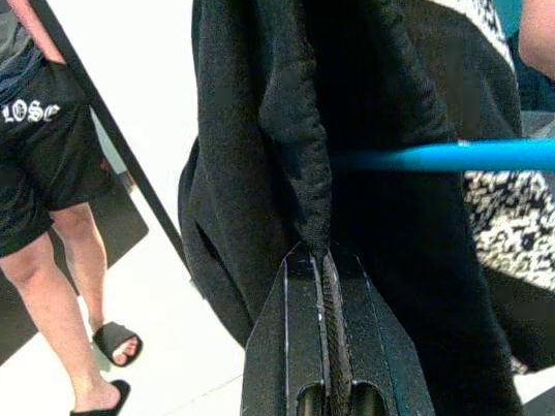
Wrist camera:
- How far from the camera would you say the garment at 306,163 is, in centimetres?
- 8.9 centimetres
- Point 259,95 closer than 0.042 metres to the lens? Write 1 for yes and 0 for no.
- 0
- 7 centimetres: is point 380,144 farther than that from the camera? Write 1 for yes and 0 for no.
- 1
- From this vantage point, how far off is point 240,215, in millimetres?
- 105 millimetres
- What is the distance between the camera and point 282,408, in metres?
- 0.063 metres
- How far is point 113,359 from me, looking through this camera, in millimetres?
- 1194 millimetres
